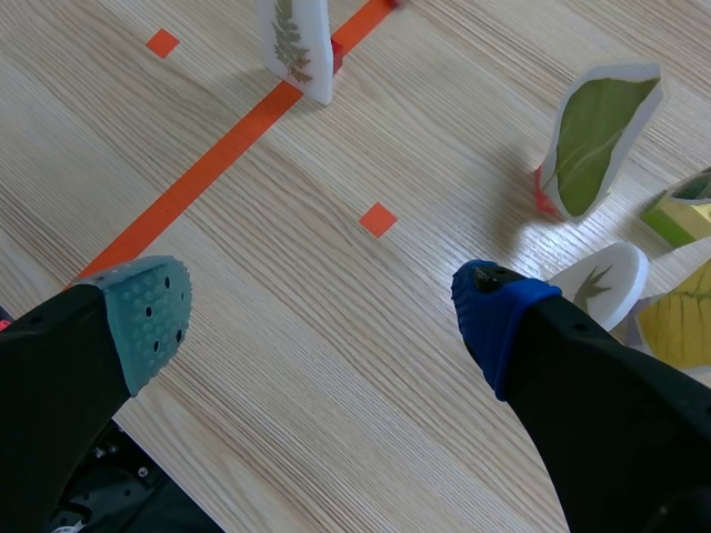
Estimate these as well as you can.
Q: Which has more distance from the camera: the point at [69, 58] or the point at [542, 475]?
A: point at [69, 58]
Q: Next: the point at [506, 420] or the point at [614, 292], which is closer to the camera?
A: point at [614, 292]
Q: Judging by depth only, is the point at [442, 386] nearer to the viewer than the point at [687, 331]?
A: No.
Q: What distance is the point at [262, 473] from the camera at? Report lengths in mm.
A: 269
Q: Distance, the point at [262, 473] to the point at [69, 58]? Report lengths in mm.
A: 337
